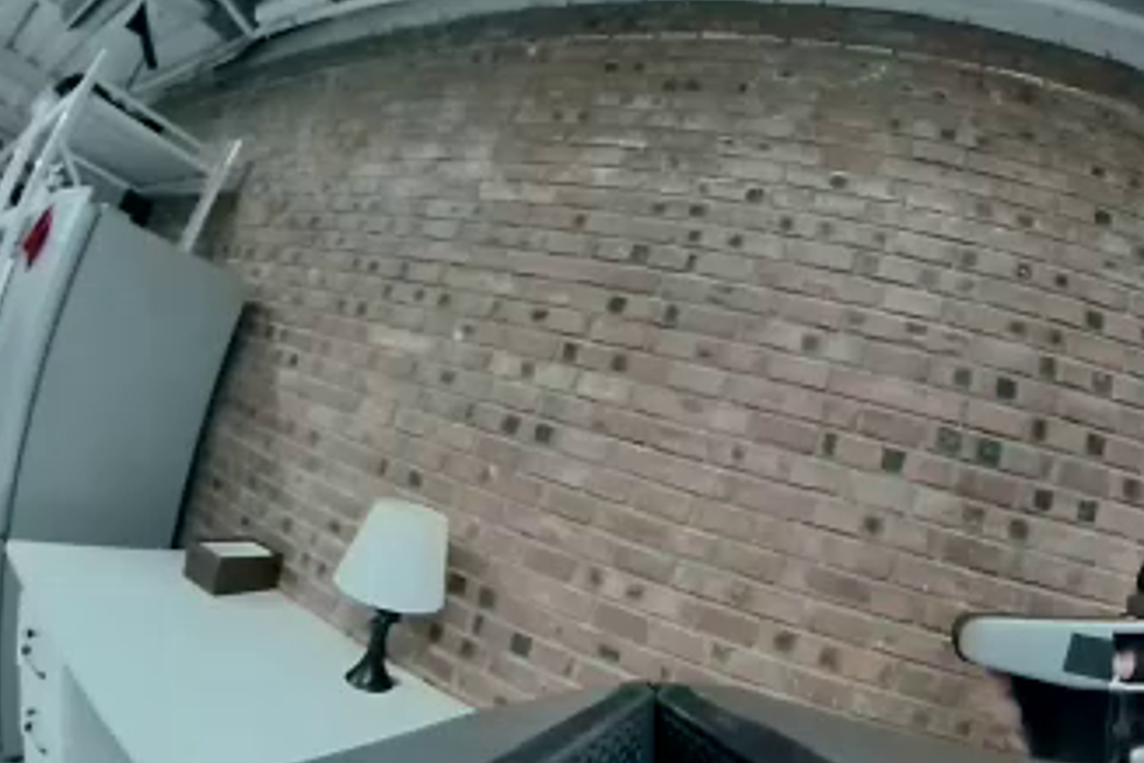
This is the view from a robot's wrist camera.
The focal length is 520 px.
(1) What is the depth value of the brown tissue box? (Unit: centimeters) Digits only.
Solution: 100.6
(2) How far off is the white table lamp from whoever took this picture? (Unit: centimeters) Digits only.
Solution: 88.0
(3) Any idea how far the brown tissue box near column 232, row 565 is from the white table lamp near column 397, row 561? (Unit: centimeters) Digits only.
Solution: 52.6
